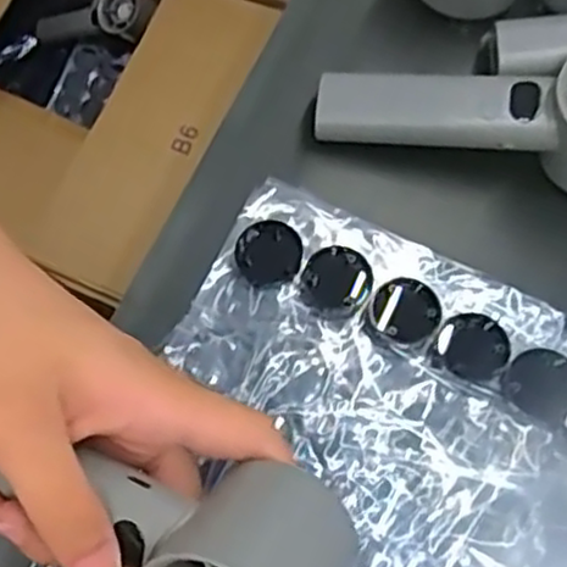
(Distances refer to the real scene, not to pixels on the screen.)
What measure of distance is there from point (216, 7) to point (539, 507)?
72.8 centimetres

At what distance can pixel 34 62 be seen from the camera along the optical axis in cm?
99.4

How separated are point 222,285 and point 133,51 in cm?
66.7

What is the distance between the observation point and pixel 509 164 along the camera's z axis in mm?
417

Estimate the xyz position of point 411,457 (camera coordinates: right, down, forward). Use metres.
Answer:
(0.053, 0.074, 0.358)

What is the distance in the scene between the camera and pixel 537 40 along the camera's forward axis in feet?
1.348

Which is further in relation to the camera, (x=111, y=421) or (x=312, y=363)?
(x=312, y=363)

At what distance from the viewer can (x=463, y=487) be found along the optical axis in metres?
0.356

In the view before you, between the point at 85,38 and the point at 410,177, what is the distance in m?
0.670

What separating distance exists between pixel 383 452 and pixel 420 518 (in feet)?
0.099

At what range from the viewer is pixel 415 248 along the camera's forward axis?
0.389 metres

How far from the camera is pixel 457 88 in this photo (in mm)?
393

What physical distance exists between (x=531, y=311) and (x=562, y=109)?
3.49 inches

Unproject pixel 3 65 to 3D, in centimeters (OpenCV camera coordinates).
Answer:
(-35.0, -27.4, 98.6)

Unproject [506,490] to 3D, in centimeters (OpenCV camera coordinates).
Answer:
(9.0, 8.6, 35.6)

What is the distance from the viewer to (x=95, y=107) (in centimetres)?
97.3

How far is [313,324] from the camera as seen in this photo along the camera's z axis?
0.371m

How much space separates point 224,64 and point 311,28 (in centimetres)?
52.1

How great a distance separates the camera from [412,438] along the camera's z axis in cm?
35.9
